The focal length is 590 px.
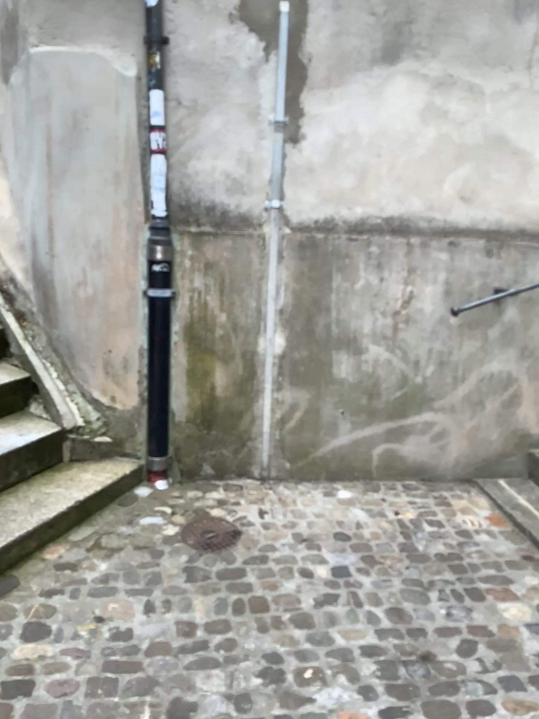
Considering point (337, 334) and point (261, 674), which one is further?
point (337, 334)

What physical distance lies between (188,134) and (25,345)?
54.1 inches

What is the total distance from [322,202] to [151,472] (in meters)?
1.59

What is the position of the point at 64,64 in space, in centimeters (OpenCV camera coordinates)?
(-94, -133, 273)

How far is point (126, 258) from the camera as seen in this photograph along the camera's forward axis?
2.85m

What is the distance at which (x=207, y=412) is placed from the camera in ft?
9.84

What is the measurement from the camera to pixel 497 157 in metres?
3.03

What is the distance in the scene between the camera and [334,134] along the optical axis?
2.90 meters

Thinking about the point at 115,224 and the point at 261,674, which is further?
the point at 115,224

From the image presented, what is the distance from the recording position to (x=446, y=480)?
321 centimetres

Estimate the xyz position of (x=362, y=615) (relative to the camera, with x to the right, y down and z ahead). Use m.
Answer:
(0.34, 0.97, 2.16)

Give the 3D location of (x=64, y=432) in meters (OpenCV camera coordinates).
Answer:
(-1.01, 0.40, 2.92)

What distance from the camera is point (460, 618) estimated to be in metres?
2.18

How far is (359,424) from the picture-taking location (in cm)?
312

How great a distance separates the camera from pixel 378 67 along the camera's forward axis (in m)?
2.88

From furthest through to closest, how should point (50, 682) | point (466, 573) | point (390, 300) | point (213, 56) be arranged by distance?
point (390, 300) → point (213, 56) → point (466, 573) → point (50, 682)

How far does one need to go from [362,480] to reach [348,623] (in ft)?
3.62

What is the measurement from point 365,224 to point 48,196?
1.56 m

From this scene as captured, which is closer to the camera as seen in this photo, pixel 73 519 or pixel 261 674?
pixel 261 674

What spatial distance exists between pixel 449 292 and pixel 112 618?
2180mm

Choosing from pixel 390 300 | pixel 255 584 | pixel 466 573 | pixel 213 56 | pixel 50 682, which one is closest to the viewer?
pixel 50 682

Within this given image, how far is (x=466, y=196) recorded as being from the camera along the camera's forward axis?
3.04 metres

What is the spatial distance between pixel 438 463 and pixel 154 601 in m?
1.73
